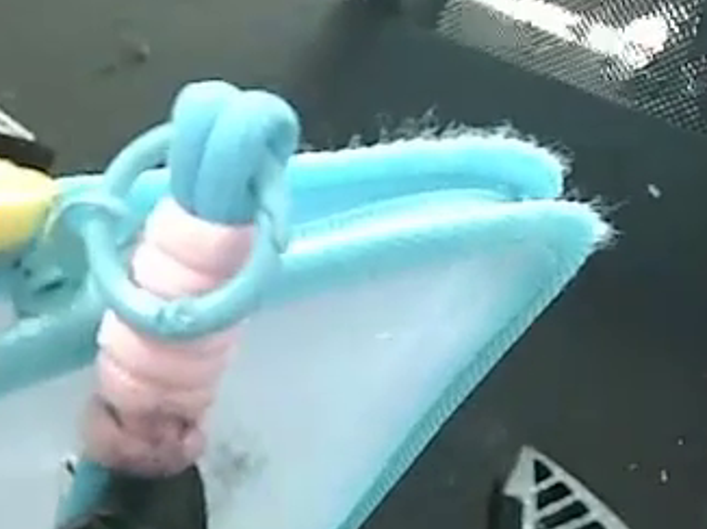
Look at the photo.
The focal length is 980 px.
Please report the distance between the lens and the spot at pixel (x=623, y=168).
1. 44.6 cm
2. 92.3 cm
1
Please report the distance between the lens and the spot at pixel (x=152, y=291).
1. 37.4 cm
2. 25.1 cm
3. 11.3 cm
4. 16.8 cm
3
Please report the distance between the lens and the spot at pixel (x=556, y=70).
1. 37.3 cm
2. 52.6 cm
2
Please report the distance between the lens and the spot at pixel (x=686, y=504).
1. 18.1 cm
2. 10.3 cm
3. 32.0 cm
4. 5.8 cm
3
